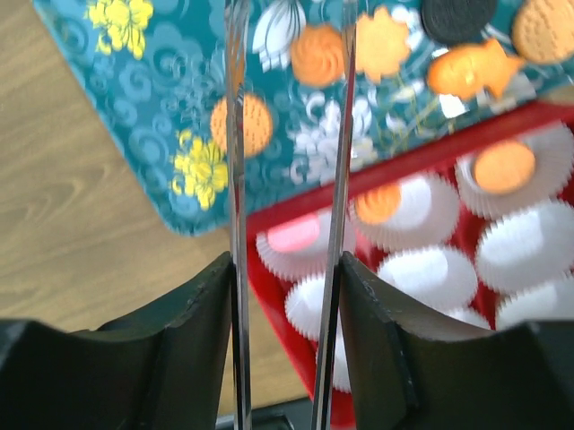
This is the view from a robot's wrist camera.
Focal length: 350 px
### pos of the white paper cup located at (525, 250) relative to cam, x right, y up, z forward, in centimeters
(19.8, -2.8, 29.3)

